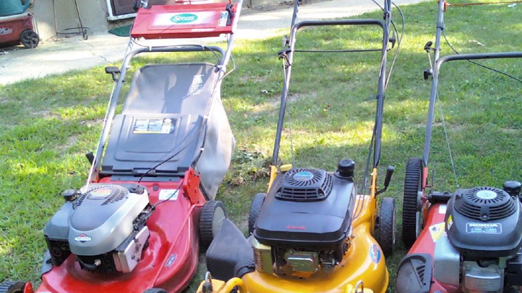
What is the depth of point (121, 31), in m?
9.805
